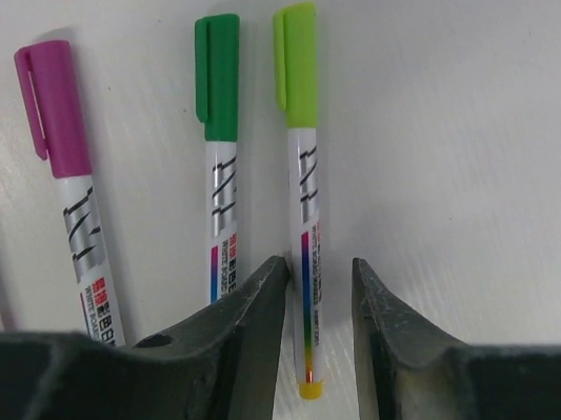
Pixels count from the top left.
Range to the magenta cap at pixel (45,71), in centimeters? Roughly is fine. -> 12
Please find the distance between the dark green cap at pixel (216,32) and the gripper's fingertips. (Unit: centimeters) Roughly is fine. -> 9
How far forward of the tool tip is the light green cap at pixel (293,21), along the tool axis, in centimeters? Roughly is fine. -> 5
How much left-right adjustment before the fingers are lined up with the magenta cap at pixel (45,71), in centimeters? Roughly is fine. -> 9 left
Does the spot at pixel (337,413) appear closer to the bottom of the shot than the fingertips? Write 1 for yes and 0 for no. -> 1
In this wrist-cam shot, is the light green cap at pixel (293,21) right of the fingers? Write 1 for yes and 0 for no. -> 0
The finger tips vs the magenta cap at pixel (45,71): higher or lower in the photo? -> lower
